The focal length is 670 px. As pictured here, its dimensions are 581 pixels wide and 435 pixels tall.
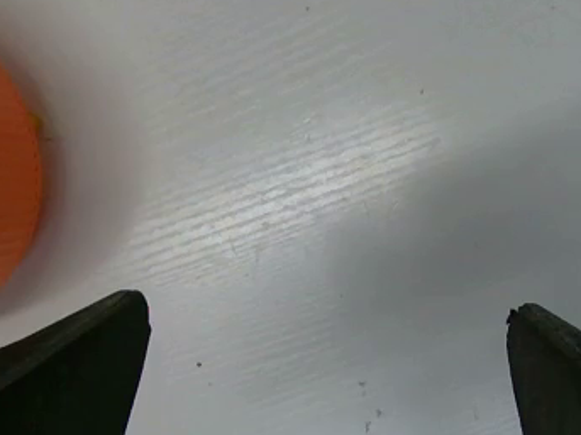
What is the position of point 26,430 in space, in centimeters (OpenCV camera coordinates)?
(-3.9, 3.1, 10.0)

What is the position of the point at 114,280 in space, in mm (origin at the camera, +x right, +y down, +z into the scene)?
(-82, 30, 319)

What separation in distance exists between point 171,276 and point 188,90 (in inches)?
3.36

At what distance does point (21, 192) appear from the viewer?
0.913ft

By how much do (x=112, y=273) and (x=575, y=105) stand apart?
0.221 meters

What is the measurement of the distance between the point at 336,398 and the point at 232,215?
0.314ft

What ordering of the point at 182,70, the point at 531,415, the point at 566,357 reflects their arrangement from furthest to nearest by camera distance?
the point at 182,70
the point at 531,415
the point at 566,357

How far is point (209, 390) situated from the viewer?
0.313 meters

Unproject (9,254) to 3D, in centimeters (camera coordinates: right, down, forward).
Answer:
(-11.5, 1.6, 28.3)

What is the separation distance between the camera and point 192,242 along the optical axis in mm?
310

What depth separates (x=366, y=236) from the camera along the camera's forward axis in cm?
29.5

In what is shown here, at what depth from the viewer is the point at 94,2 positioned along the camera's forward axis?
0.313 meters

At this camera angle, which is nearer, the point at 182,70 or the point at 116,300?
the point at 116,300

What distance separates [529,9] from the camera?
27.6 cm

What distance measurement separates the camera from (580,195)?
0.903ft

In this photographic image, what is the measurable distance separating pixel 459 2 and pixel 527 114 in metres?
0.056

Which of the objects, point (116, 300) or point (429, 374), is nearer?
point (116, 300)

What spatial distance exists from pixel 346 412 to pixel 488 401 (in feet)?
0.211

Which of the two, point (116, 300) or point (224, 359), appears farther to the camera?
point (224, 359)

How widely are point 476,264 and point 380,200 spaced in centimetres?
5.1

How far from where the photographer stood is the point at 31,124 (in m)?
0.302

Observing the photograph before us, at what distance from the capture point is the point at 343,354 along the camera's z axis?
0.983 ft

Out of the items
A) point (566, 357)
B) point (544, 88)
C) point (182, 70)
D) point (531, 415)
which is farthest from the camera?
point (182, 70)
